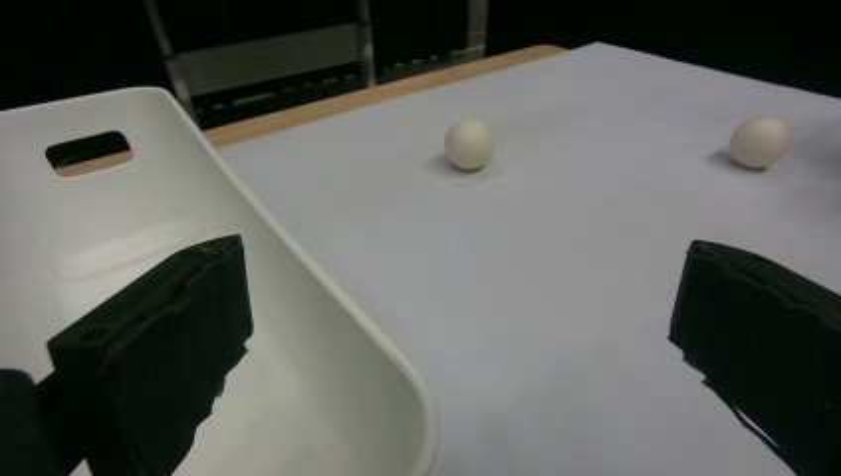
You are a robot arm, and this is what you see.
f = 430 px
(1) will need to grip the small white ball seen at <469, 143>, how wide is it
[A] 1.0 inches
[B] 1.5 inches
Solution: [B]
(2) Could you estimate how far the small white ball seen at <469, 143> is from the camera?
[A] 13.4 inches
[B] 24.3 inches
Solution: [A]
